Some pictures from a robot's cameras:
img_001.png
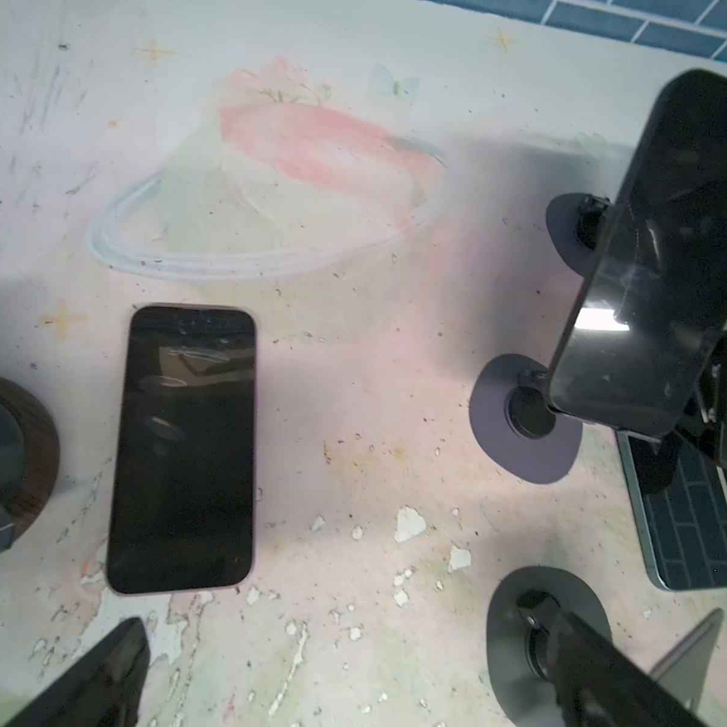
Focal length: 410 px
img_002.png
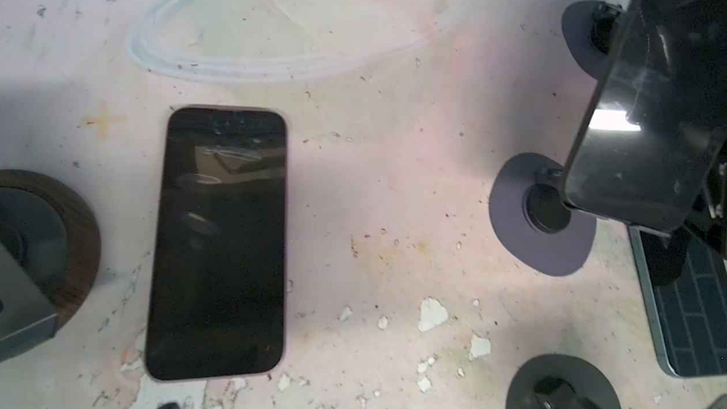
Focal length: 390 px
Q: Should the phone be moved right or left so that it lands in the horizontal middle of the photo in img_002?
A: Right
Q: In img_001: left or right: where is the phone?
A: Left
